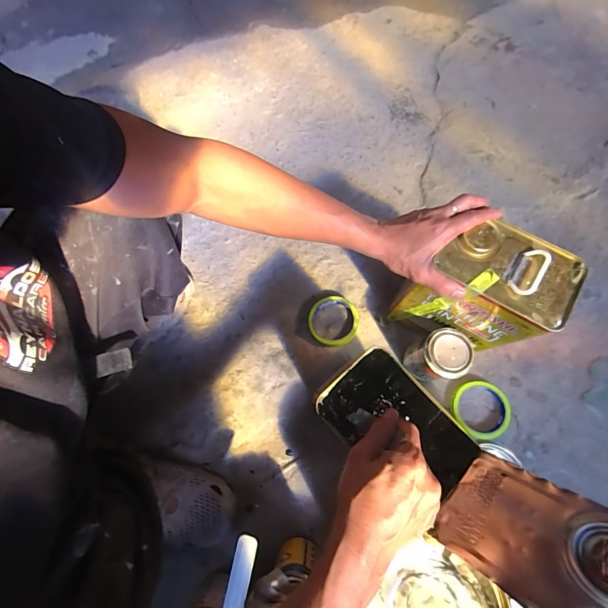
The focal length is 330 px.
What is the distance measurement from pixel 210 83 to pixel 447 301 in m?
0.985

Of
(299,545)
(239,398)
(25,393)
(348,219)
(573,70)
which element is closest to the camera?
(25,393)

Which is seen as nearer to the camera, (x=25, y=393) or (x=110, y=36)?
(x=25, y=393)

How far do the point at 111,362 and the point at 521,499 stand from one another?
0.430m

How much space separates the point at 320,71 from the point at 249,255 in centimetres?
68.2

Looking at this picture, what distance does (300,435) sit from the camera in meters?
0.600

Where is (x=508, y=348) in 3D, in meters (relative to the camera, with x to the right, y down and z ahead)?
(0.388, 0.085, 0.634)

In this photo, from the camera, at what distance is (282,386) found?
24.13 inches

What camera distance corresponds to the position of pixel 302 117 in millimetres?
900

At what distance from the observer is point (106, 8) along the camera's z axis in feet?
4.084

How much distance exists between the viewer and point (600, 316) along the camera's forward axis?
0.652 meters

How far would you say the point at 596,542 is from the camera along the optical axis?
0.257 m

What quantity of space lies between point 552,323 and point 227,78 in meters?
1.077

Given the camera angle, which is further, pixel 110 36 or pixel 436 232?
pixel 110 36

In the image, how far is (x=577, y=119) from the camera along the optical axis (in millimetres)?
829

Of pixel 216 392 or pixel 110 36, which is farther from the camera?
pixel 110 36

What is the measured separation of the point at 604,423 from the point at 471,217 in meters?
0.495

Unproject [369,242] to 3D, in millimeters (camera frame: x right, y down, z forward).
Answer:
(81, -76, 411)

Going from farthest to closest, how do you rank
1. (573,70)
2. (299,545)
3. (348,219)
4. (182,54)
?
(182,54) → (573,70) → (299,545) → (348,219)

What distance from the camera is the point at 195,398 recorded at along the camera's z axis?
619 millimetres

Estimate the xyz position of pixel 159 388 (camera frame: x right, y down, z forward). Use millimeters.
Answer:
(-270, 158, 627)

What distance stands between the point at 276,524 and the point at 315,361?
0.911ft

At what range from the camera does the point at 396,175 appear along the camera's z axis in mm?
814
